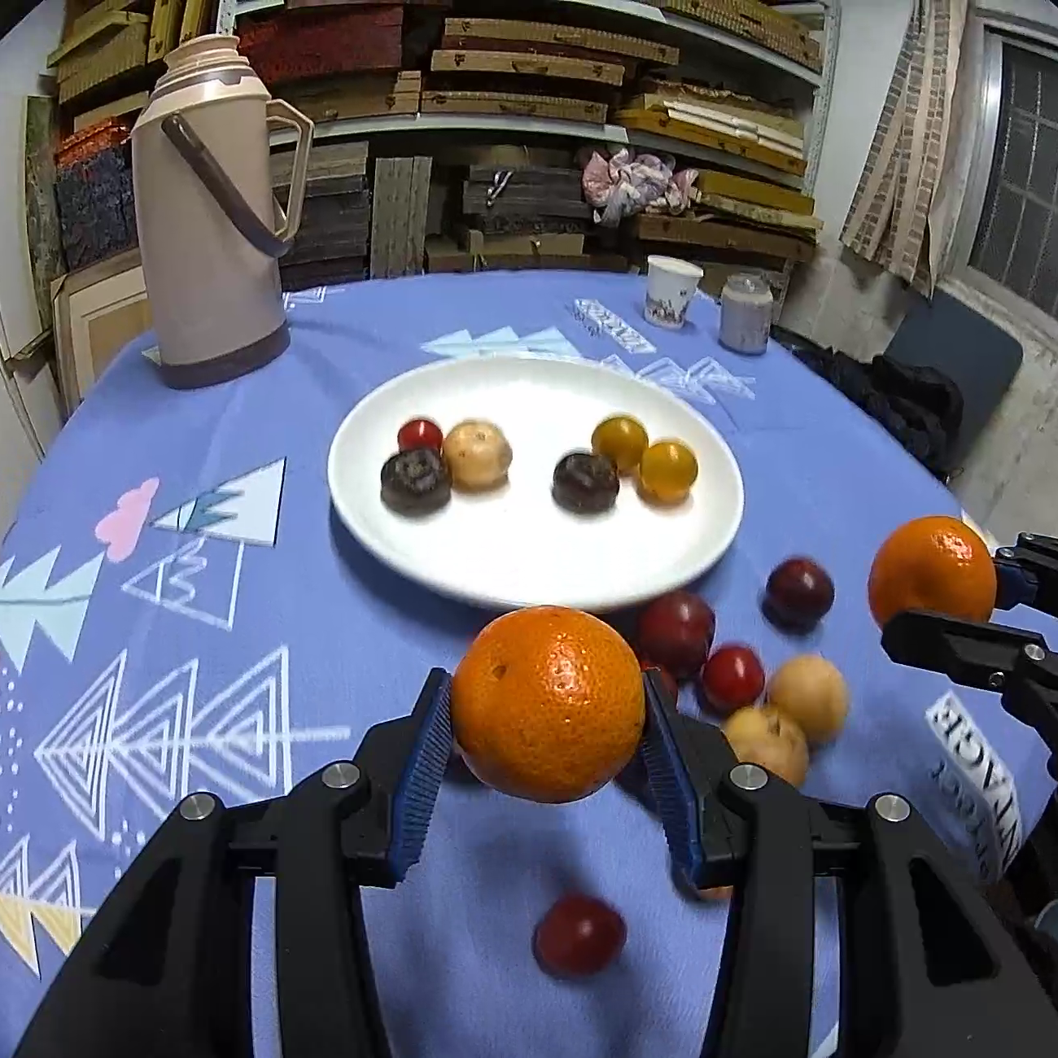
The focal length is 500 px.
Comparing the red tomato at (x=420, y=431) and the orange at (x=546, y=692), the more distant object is the red tomato.
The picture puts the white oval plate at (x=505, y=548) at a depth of 278 mm.
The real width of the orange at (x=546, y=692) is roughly 43 mm.
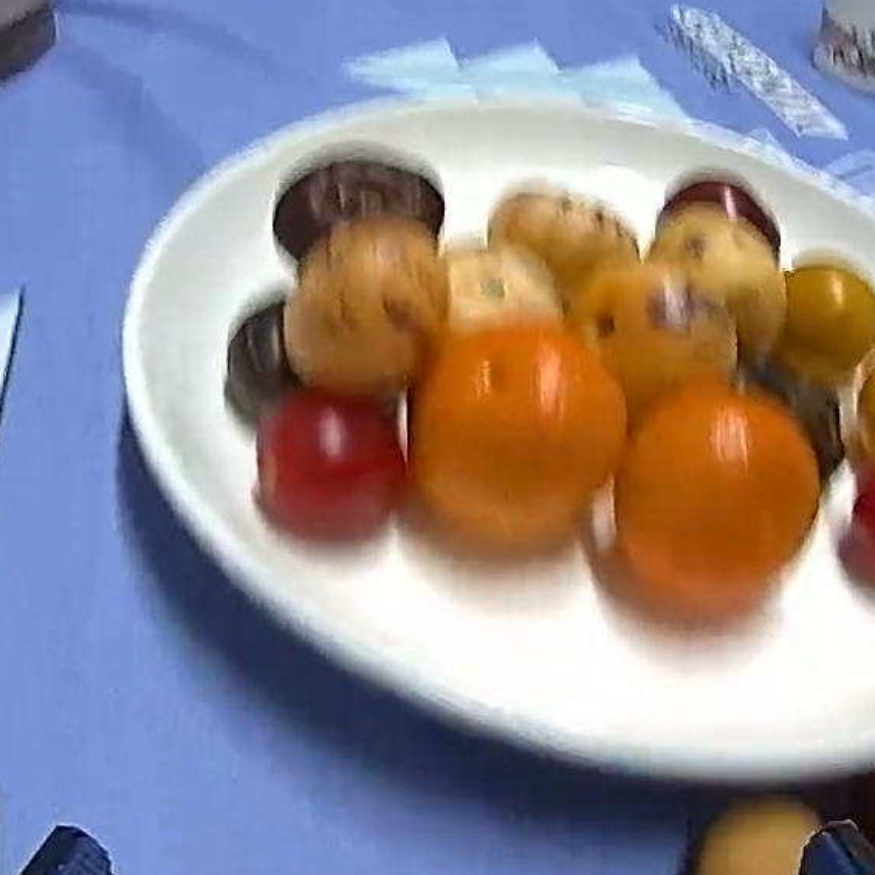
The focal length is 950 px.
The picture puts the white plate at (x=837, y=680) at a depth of 206 mm.
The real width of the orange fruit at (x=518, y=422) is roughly 45 mm.
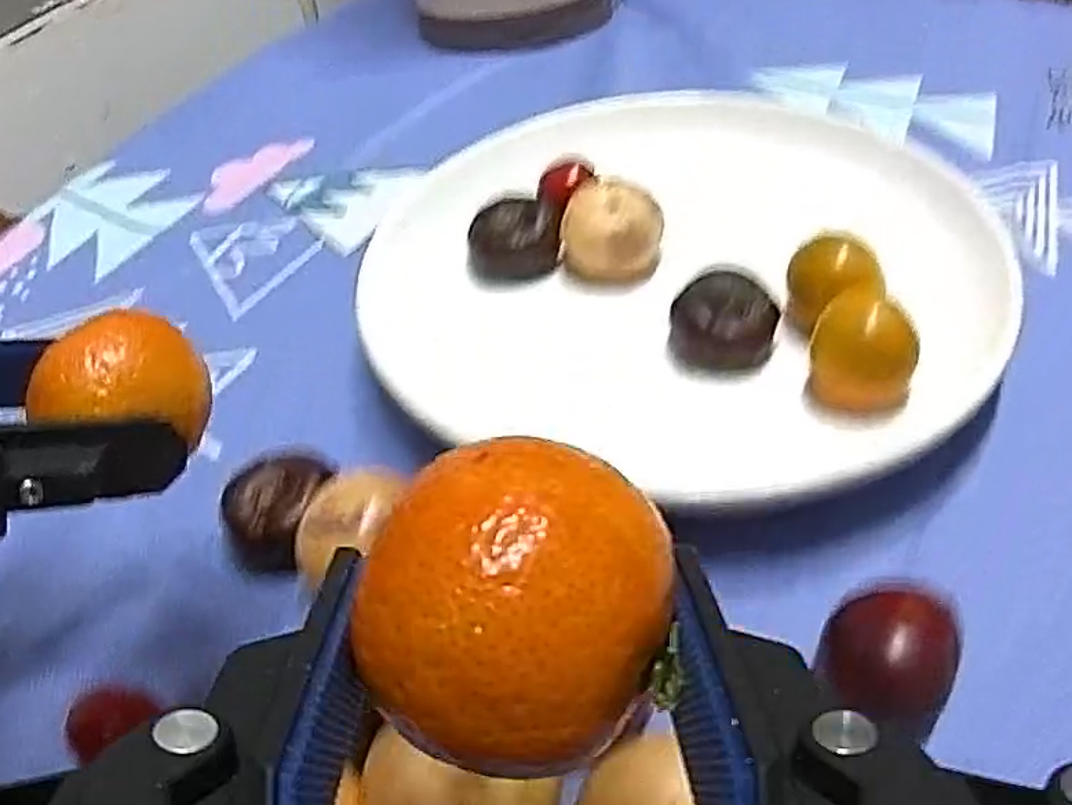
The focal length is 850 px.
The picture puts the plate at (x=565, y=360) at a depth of 319 mm.
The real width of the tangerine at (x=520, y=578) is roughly 37 mm.
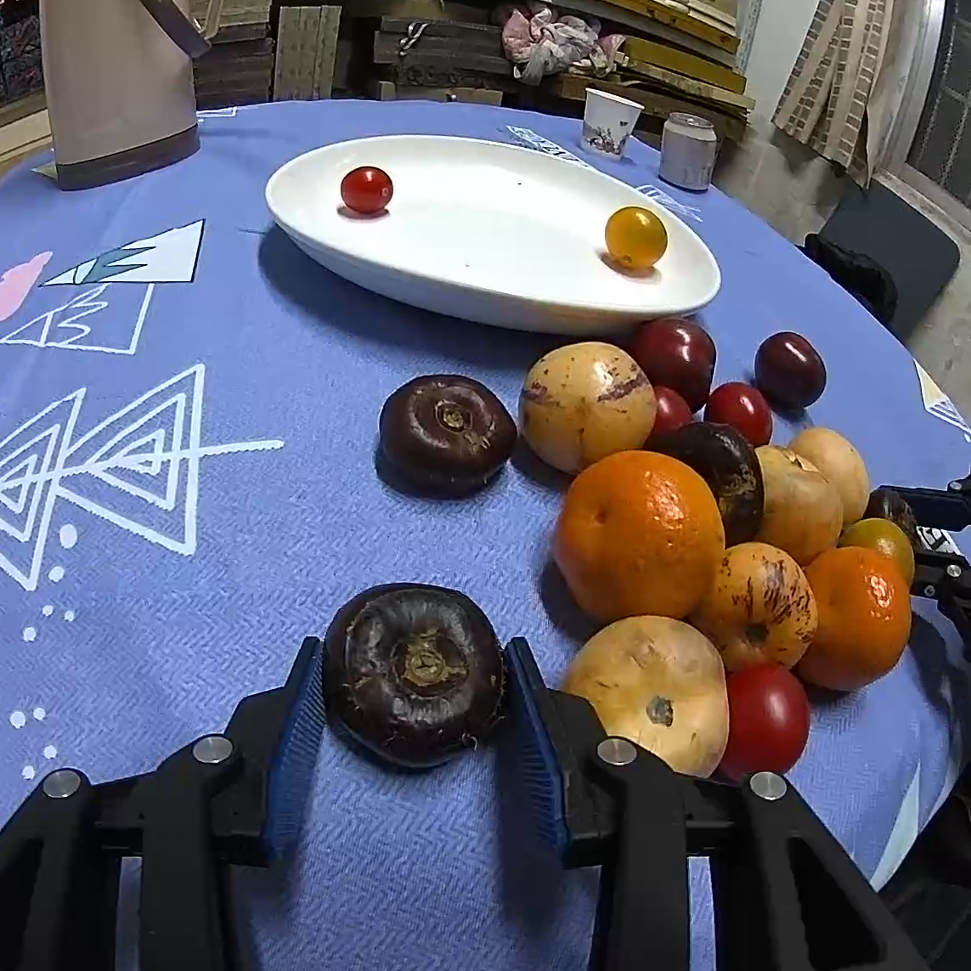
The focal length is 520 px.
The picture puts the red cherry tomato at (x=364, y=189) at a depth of 253 mm.
